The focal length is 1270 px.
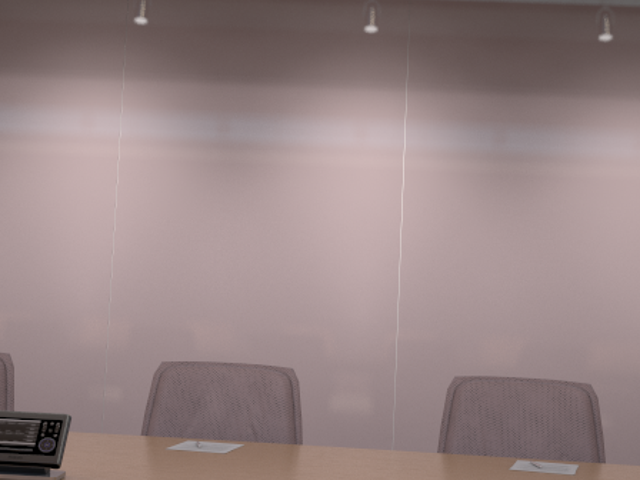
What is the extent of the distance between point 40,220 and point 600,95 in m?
3.12

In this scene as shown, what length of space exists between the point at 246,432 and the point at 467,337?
2.85 metres

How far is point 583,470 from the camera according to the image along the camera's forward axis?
3466 millimetres

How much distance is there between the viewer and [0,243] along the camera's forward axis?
22.6ft

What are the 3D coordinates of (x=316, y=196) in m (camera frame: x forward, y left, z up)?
(6.86, 0.02, 0.24)

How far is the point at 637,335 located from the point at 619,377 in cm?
25

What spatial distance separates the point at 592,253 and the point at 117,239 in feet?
8.37

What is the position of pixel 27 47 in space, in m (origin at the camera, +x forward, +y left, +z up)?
(6.93, 1.62, 1.06)

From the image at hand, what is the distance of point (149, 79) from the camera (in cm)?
691

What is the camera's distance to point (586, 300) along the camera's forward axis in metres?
6.80

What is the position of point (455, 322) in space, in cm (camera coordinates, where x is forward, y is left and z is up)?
(681, -72, -44)

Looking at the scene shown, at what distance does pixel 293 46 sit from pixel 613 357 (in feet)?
7.85

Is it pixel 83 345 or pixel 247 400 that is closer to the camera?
pixel 247 400

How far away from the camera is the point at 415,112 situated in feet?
22.5

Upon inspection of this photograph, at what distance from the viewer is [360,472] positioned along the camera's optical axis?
10.5 ft

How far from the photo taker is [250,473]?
306 centimetres

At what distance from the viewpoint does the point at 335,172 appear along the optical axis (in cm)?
686

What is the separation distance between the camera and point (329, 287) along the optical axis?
6.83 metres

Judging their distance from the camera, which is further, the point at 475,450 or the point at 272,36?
the point at 272,36

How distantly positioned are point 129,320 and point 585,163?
260 cm
